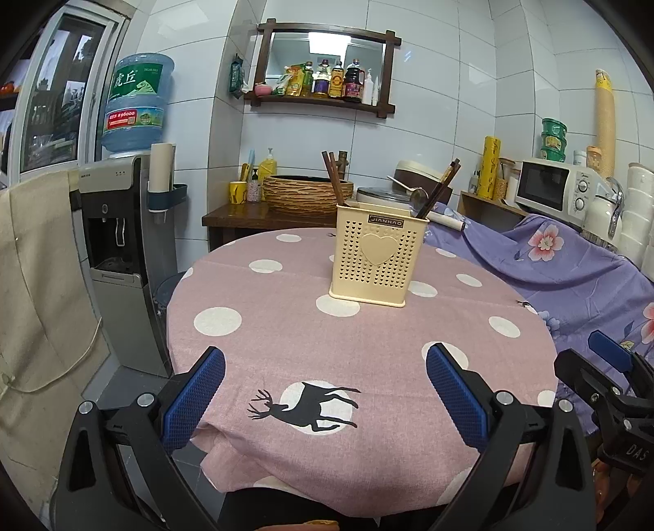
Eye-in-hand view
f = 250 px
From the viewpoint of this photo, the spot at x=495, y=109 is 42.2 inches away.
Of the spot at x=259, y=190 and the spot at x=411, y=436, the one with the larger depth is the spot at x=259, y=190.
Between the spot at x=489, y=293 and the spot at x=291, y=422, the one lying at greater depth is the spot at x=489, y=293.
